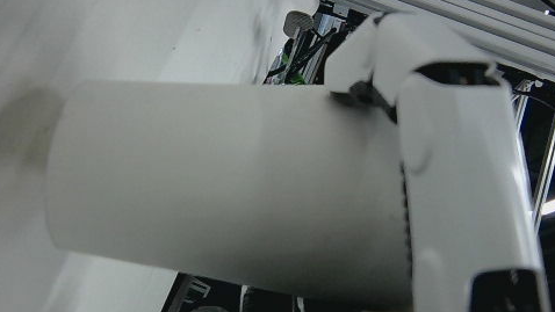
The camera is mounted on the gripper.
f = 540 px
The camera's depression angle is 4 degrees.
